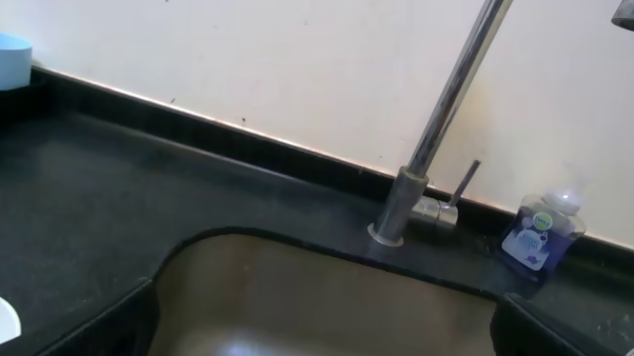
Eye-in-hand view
Which way is the faucet at x=442, y=109, left or right of the gripper jaws?
A: right B: left
A
Which way is the blue soap bottle at x=539, y=233, left or right of the gripper jaws?
A: right B: left
A
Along the tool's pointing axis, how far past the tip is the blue soap bottle at x=539, y=233?
A: 5.4 inches B: 7.8 inches C: 11.1 inches D: 15.8 inches
C
How far is it, along the gripper's heading, from the fingertips to the faucet at x=442, y=109?
A: 10.9 inches B: 1.1 inches C: 2.3 inches D: 5.0 inches
A
